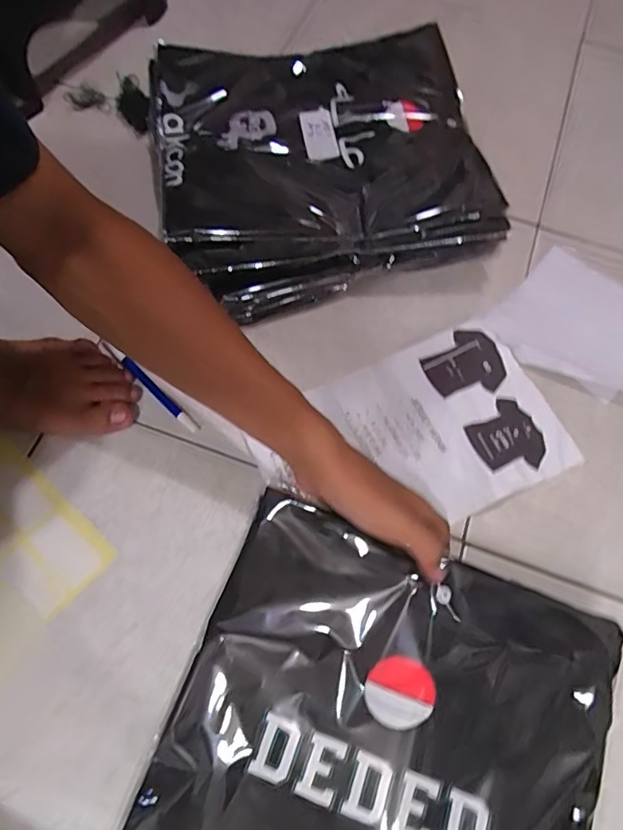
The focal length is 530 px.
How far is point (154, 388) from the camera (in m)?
0.519
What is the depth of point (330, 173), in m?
0.544
